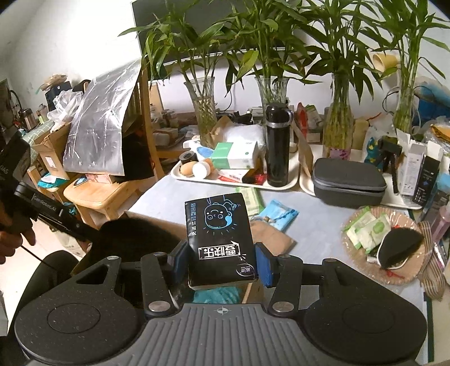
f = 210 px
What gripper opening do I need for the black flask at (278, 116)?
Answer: Approximately 6.0 cm
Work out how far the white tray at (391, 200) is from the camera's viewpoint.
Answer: Approximately 47.5 cm
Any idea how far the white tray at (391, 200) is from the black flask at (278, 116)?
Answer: Approximately 41.3 cm
